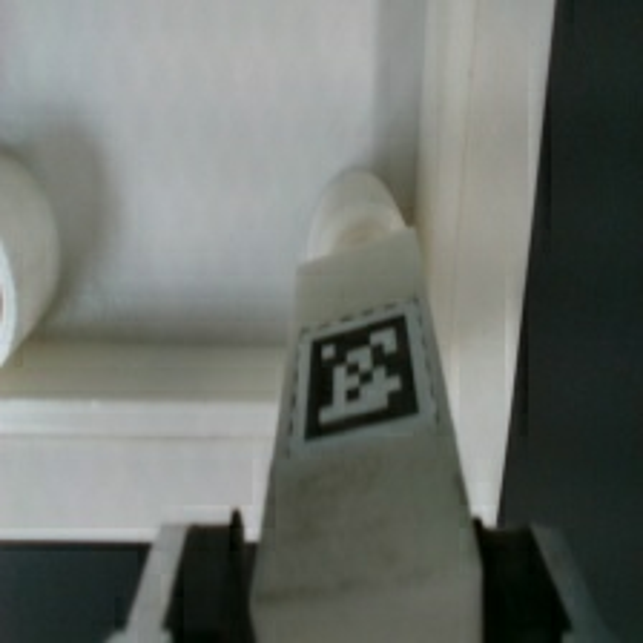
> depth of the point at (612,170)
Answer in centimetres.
15.6 cm
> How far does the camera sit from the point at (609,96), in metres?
0.151 m
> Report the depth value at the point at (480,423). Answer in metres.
0.140 m
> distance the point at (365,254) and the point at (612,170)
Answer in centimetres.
10.7 cm
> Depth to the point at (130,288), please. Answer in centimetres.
15.3 cm
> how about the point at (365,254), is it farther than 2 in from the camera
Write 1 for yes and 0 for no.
1
